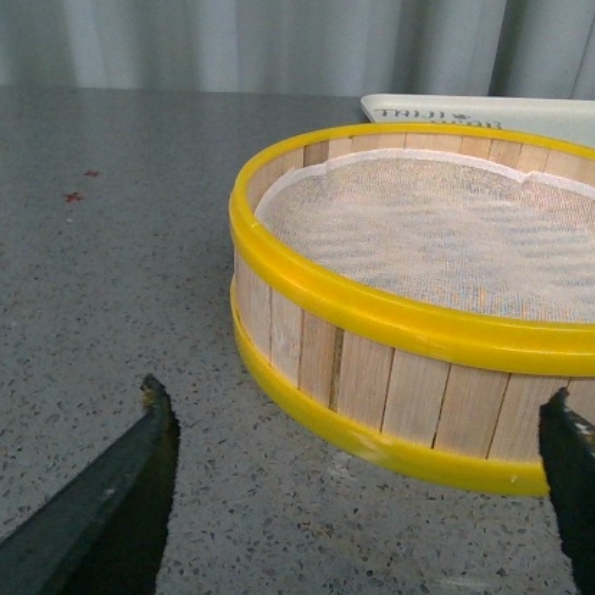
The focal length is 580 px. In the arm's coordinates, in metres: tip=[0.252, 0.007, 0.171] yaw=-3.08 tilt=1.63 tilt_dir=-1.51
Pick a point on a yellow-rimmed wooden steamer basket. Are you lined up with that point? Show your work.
Yellow-rimmed wooden steamer basket: at (426, 390)
Going straight down, the gripper lands: below the picture
Gap right in the picture ≈ 0.031 m
Gap up in the picture ≈ 0.068 m
Picture right, in the arm's axes = (cos(yaw), sin(yaw)) = (cos(-3.08), sin(-3.08)) = (-0.998, -0.062)
Picture up, in the arm's axes = (-sin(yaw), cos(yaw)) = (0.062, -0.998)
Move = gap right × picture right + gap up × picture up = 0.031 × (-0.998, -0.062) + 0.068 × (0.062, -0.998) = (-0.027, -0.070) m
New position = tip + move = (0.252, 0.007) + (-0.027, -0.070) = (0.225, -0.063) m
Length of the move = √((-0.027)² + (-0.070)²) = 0.075 m
Lined up (within 0.02 m)? 0.075 ≥ 0.02, so no
